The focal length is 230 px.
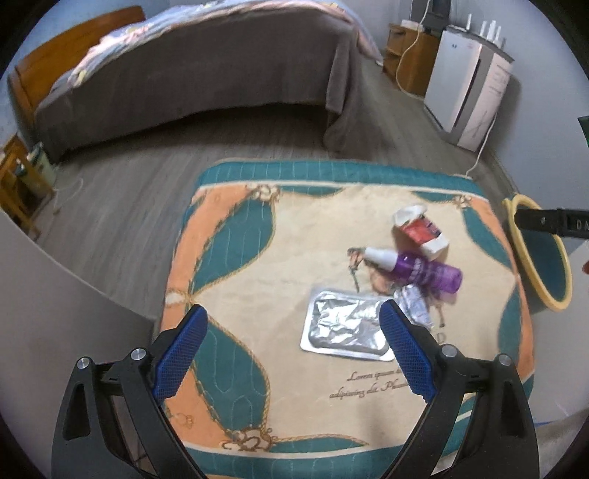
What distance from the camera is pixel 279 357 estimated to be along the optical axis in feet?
0.657

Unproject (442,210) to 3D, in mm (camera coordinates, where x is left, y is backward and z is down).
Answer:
(-229, -295, -51)

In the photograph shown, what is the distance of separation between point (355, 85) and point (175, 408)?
2.703 feet

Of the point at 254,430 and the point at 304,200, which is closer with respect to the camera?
the point at 254,430

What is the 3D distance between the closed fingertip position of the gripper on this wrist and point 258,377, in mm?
115

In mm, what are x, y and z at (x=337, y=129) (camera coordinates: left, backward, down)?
(-144, -684, -382)

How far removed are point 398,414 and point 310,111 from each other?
106.0cm

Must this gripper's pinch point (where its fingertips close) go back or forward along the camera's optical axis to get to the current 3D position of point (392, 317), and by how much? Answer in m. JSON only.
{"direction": "back", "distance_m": 0.032}

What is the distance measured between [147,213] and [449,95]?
53.32 inches

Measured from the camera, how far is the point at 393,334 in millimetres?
95

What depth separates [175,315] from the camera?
214 millimetres

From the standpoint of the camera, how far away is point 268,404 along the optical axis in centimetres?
17.4

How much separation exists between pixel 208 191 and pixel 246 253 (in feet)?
0.383

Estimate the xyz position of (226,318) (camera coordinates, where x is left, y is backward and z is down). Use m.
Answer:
(0.070, -0.217, 0.078)

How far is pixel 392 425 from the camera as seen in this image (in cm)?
15.6

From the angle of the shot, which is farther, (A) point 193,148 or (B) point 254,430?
(A) point 193,148

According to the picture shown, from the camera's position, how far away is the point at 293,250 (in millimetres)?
264

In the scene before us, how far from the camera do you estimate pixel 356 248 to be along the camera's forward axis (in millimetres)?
266

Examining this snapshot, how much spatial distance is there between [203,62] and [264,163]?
1.898 feet

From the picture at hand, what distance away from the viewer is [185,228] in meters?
0.271

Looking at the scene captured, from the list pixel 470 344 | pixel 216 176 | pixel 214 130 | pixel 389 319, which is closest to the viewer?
pixel 389 319

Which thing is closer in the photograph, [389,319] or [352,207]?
[389,319]

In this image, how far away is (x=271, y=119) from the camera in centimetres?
84.2

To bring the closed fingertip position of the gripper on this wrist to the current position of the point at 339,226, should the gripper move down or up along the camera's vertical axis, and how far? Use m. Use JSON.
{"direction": "up", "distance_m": 0.056}

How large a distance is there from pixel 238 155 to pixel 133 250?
1.493ft

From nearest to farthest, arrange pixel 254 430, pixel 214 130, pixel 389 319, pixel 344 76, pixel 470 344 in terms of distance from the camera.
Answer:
1. pixel 389 319
2. pixel 254 430
3. pixel 470 344
4. pixel 344 76
5. pixel 214 130

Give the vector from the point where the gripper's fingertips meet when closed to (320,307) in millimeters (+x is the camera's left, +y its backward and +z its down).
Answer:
(-26, -95, 31)
